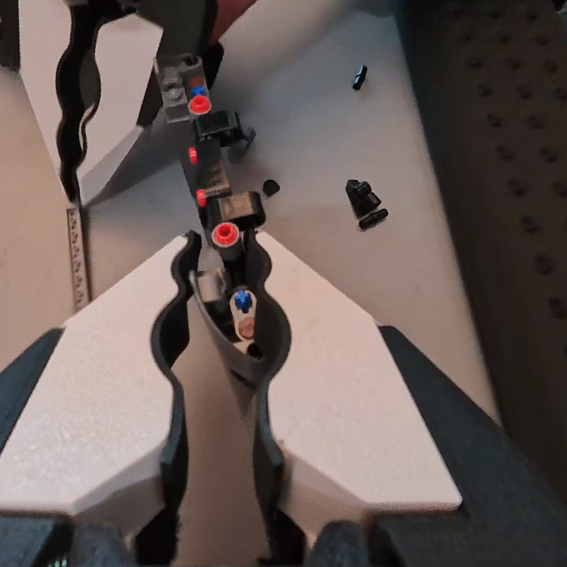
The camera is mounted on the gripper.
Along the camera's viewing axis, the point at <205, 350> is 0.218 m out.
Along the camera's viewing axis, the point at <350, 186> is 0.259 m out.
The long grey beam near <79, 252> appears at a camera distance of 0.225 m.
Checking the point at <247, 247> against the point at <73, 267>, the farther from the camera turns out to be the point at <73, 267>.
The z-distance from the camera to the point at <346, 166> is 0.271 m.
